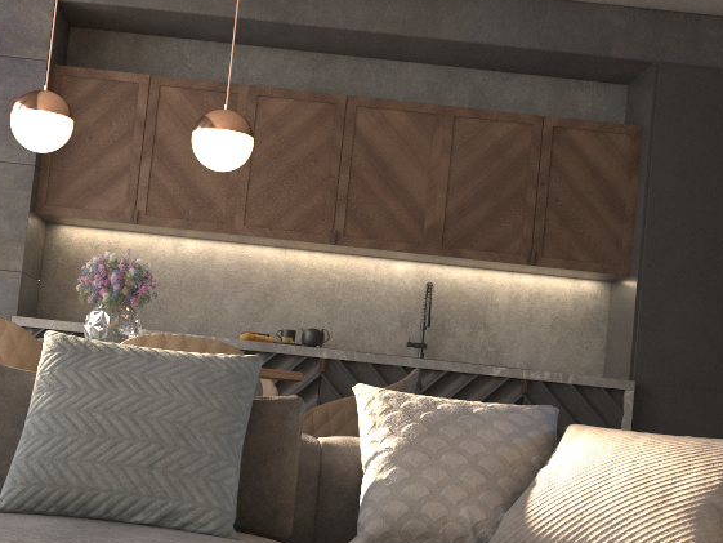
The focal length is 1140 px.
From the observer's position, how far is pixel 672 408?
20.9ft

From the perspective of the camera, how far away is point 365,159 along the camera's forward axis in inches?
257

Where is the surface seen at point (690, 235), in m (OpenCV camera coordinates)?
(1.81, -0.20, 6.48)

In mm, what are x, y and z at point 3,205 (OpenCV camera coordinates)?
(-1988, -366, 6202)

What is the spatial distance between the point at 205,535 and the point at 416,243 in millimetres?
4290

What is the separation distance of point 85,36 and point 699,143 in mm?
3624

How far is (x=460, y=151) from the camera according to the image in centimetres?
659

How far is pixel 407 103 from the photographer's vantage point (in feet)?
21.6

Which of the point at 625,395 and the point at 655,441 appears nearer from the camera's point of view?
the point at 655,441

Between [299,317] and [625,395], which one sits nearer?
[625,395]

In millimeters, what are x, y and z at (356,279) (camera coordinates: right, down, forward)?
(-34, 48, 6812)

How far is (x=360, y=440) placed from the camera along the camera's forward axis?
2740 millimetres

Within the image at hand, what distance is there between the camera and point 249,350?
6139 millimetres

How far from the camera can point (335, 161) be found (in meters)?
6.52

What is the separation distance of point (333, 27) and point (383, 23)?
0.28 meters

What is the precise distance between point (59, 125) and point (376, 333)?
296cm

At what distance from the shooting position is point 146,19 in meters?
6.58

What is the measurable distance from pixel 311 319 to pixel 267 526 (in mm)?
4163

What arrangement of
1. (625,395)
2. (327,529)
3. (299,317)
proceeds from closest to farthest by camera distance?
(327,529) → (625,395) → (299,317)

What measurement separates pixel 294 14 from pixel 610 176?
201 cm

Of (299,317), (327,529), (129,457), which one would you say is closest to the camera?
(129,457)

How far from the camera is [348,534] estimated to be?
8.94 feet

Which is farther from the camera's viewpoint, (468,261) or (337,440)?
(468,261)
